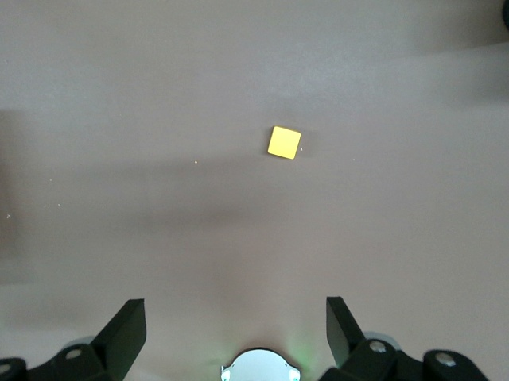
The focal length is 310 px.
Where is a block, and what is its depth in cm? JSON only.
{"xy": [284, 143], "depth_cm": 56.1}
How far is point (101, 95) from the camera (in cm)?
59.4
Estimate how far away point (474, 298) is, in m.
0.664
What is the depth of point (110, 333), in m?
0.117
